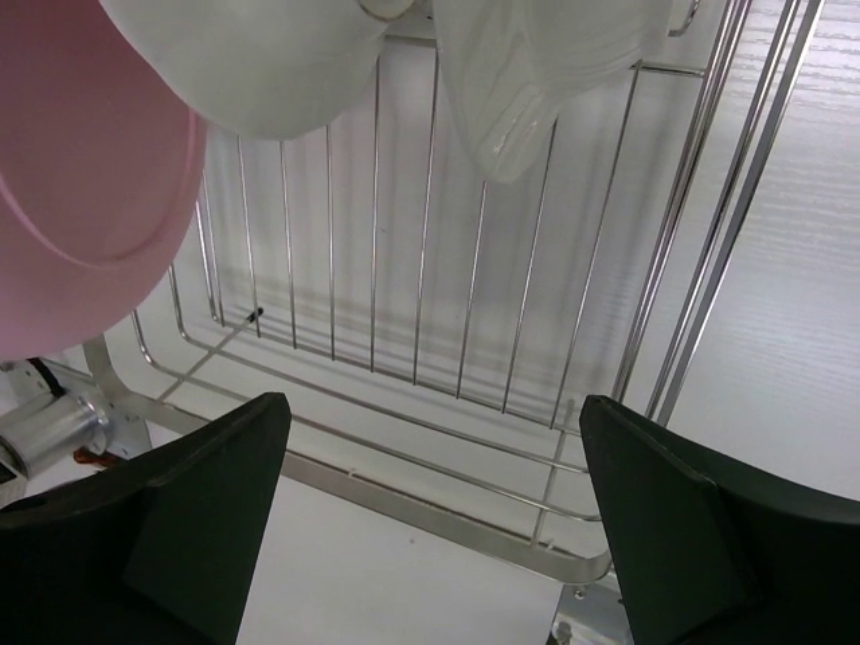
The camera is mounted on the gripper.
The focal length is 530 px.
I need to move sideways to line up with the dish rack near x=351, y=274, and the move is 5 centimeters left.
Along the gripper's pointing direction, the dish rack lies ahead of the fingertips by 17 centimeters.
